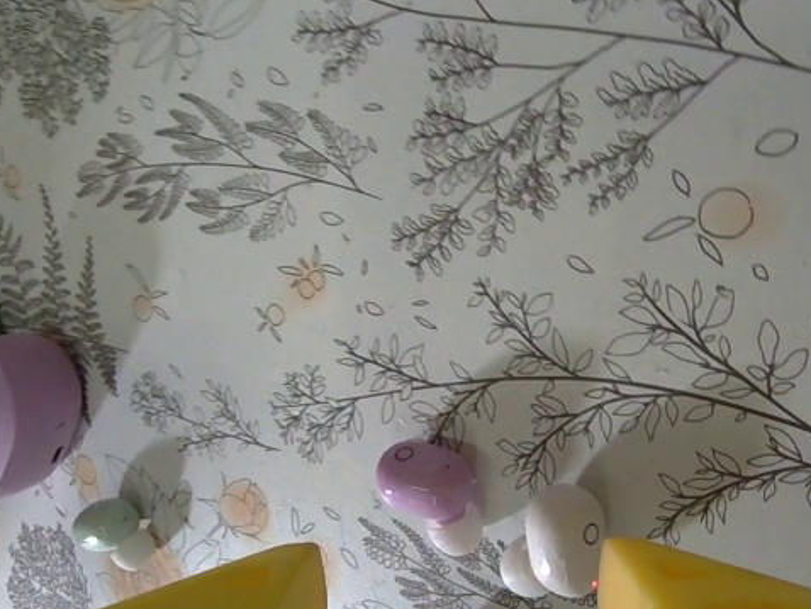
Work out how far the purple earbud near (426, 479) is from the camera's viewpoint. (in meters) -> roughly 0.138 m
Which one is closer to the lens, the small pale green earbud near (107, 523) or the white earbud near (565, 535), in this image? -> the white earbud
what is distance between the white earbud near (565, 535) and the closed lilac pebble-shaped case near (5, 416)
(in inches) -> roughly 6.6 in
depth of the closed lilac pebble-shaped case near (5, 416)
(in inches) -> roughly 7.6 in
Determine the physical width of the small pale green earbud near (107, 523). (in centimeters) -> roughly 1.8 cm
